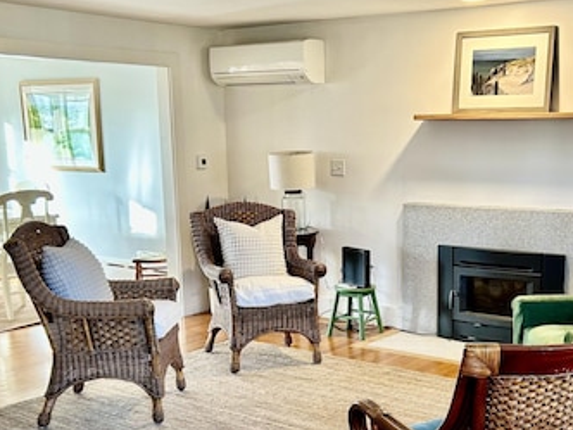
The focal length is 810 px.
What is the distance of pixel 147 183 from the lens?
292 inches

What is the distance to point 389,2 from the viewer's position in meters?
5.08

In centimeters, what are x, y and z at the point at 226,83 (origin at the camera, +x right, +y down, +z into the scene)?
(-46, -103, 664)

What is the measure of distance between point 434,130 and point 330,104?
915mm

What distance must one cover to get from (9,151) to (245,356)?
14.0 feet

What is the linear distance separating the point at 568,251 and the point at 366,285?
59.5 inches

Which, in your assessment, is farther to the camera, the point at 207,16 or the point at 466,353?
the point at 207,16

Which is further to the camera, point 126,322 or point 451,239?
point 451,239

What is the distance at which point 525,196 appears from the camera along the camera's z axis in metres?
5.17

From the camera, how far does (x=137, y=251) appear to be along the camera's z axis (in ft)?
25.2

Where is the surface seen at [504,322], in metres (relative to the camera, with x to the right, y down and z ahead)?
(1.46, 0.71, 5.25)

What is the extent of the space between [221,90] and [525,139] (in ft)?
8.85

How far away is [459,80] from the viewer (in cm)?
533

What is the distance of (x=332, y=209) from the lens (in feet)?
20.4

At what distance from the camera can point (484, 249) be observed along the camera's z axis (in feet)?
17.4

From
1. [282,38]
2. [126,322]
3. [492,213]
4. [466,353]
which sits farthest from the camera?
[282,38]

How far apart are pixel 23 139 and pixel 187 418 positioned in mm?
4984

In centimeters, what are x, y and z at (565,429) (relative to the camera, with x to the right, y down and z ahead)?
(69, 53, 192)

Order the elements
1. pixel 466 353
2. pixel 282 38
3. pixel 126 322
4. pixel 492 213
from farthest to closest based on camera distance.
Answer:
1. pixel 282 38
2. pixel 492 213
3. pixel 126 322
4. pixel 466 353

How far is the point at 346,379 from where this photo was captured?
4616 millimetres

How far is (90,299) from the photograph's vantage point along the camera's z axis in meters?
4.17

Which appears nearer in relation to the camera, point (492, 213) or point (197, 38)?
point (492, 213)

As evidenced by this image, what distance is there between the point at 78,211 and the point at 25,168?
77 cm
